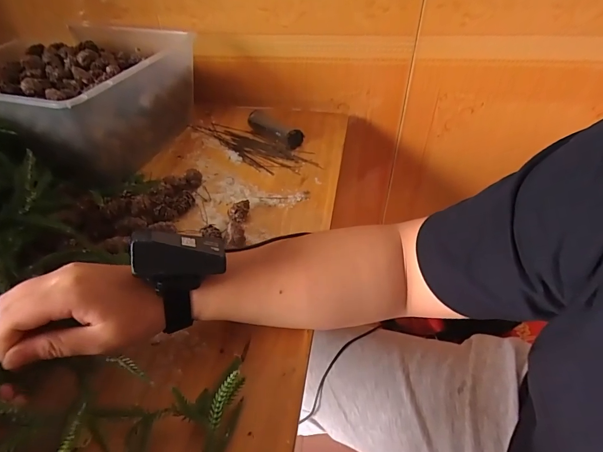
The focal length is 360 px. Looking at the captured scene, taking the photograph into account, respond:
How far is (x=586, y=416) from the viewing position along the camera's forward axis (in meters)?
0.231

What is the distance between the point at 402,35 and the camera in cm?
61.6

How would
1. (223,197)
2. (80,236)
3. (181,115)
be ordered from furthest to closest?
(181,115) > (223,197) > (80,236)

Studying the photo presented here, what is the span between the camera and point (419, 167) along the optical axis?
29.83 inches

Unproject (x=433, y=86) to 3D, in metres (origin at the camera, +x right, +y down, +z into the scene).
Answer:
(0.233, -0.248, 0.657)

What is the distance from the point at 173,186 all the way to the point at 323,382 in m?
0.378

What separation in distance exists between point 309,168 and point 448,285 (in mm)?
303

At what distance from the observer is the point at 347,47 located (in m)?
0.639

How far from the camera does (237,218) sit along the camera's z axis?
45.5cm

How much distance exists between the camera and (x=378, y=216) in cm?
116.1

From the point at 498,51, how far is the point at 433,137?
17.2cm

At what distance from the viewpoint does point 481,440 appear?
0.408 meters

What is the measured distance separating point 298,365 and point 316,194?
0.811 feet

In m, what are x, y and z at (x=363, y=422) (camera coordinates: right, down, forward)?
(0.087, 0.280, 0.523)

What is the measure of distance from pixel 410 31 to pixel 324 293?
50.2cm

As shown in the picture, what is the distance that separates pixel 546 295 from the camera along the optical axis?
266mm

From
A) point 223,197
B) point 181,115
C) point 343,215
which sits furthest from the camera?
point 343,215

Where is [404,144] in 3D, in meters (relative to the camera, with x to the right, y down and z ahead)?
(0.202, -0.162, 0.732)

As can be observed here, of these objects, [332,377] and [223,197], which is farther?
[332,377]

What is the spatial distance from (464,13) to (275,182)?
1.308 ft

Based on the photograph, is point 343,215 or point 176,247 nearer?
point 176,247

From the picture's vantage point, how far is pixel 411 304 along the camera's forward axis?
14.52 inches

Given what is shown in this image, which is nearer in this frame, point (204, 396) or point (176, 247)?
point (176, 247)
